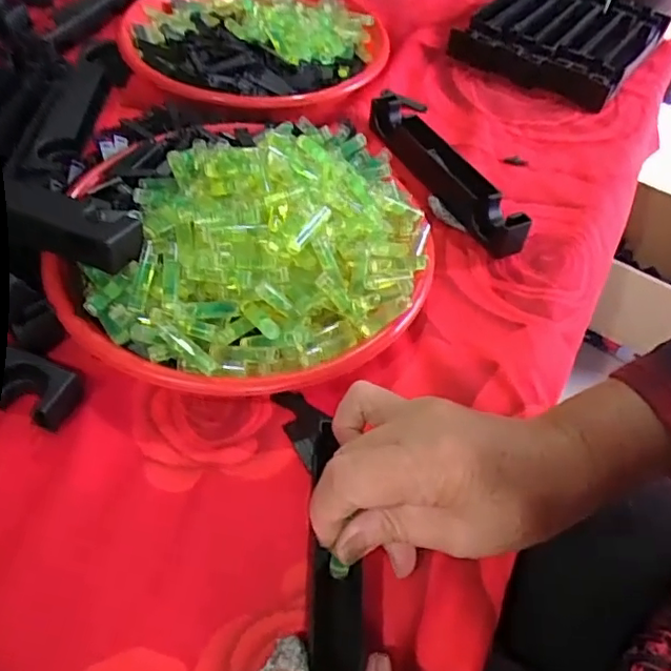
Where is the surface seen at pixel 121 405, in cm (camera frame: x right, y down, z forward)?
(-12.6, 4.1, 37.1)

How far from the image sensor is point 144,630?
0.304 meters

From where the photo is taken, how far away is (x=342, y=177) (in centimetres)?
41.9

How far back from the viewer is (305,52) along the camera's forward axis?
0.578 meters

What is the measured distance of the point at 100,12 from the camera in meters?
0.590

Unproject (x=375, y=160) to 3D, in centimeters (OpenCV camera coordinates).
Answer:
(3.1, -13.2, 47.4)

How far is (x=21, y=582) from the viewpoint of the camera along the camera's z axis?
1.031ft

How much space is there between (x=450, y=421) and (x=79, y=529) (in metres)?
0.204

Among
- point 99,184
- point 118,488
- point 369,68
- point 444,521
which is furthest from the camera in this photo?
point 369,68

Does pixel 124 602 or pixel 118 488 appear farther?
pixel 118 488

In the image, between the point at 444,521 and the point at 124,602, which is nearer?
the point at 444,521

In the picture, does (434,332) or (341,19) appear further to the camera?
(341,19)

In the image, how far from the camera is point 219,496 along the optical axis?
344 millimetres

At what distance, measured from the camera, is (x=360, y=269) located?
1.307ft

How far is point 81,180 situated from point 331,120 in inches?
9.11

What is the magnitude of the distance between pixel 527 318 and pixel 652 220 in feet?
2.533

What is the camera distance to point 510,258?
47.1 cm

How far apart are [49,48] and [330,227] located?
32.1cm

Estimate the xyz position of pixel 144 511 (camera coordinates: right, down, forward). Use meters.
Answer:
(-0.103, 0.095, 0.338)

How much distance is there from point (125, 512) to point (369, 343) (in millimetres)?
166

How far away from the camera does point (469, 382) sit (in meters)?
0.403

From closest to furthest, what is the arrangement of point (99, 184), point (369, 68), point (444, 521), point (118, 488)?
1. point (444, 521)
2. point (118, 488)
3. point (99, 184)
4. point (369, 68)

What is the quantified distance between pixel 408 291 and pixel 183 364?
14.6cm
